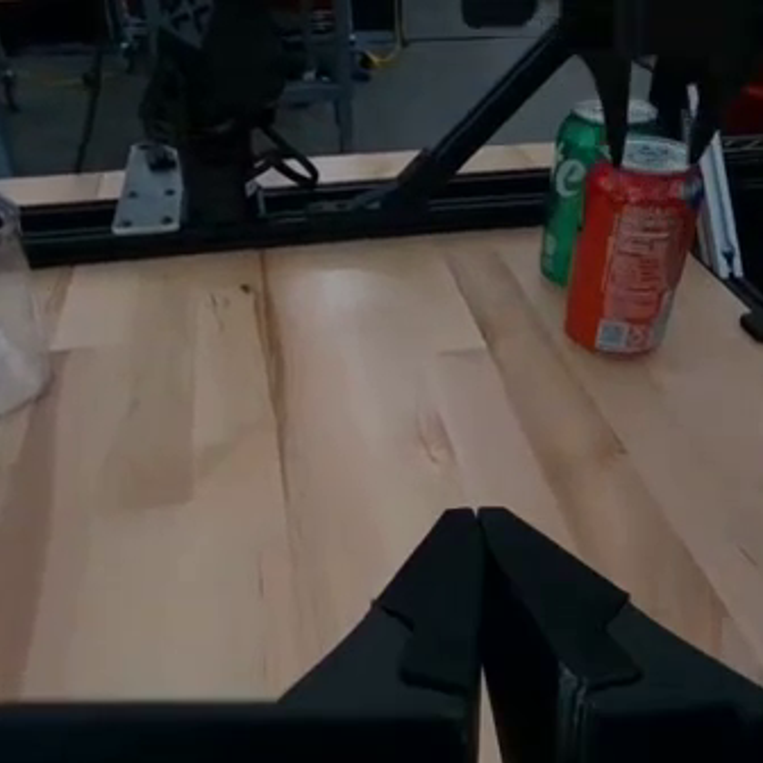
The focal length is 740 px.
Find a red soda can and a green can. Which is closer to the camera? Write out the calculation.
Red soda can: at (646, 194), depth ≈ 38.6 cm
Green can: at (580, 135), depth ≈ 45.8 cm
Comparison: 38.6 < 45.8
Closer to the camera: red soda can
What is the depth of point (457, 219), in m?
0.601
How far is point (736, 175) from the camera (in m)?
0.641
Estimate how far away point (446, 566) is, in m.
0.083
